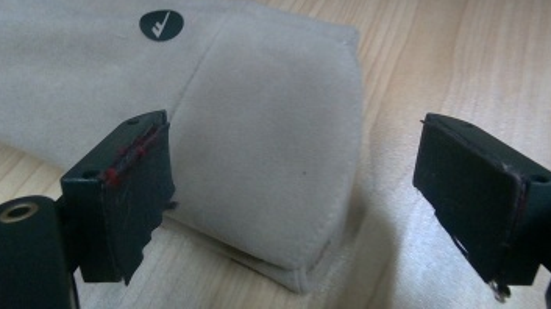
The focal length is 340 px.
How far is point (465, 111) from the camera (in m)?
0.131
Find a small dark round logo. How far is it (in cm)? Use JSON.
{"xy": [161, 22], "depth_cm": 14.8}
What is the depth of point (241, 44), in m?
0.133
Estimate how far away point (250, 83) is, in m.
0.121
